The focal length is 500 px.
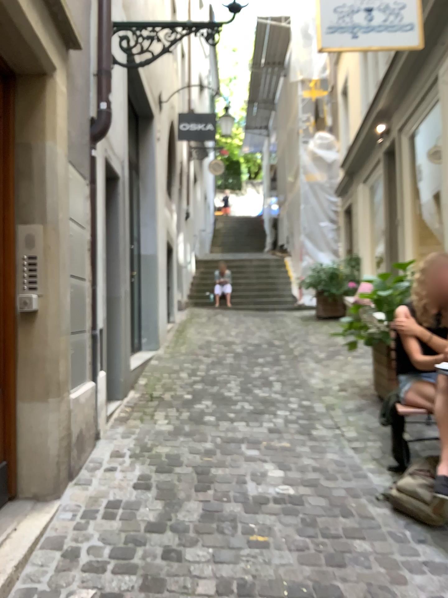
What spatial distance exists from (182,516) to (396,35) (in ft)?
12.5

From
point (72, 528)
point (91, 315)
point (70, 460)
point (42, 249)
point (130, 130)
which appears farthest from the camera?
point (130, 130)

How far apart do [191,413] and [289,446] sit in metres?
0.95

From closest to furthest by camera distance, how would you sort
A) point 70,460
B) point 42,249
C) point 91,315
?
point 42,249
point 70,460
point 91,315

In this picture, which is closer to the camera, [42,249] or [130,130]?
[42,249]

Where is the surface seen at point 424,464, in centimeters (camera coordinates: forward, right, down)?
(260, 103, 87)

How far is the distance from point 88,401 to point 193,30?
2.77 m

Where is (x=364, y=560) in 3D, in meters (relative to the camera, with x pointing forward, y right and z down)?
(2.08, 0.58, 1.09)

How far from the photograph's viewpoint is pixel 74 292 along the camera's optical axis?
2934 mm

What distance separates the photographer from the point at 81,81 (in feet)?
10.2

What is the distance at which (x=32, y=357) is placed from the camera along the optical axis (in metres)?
2.48

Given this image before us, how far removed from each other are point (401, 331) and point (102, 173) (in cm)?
224

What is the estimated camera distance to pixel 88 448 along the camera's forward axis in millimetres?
3033

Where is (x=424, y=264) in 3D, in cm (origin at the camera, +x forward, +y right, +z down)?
(270, 107, -18)

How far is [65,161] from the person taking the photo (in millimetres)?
2625

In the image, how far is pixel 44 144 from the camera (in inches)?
98.5

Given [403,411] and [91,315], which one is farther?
[91,315]

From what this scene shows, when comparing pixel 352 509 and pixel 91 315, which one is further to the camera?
pixel 91 315

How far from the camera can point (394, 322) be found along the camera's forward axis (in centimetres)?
288

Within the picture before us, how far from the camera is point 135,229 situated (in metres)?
4.82

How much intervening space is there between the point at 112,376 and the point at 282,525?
2.07 meters

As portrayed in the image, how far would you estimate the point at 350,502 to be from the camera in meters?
2.57

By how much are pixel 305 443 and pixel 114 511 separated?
56.6 inches
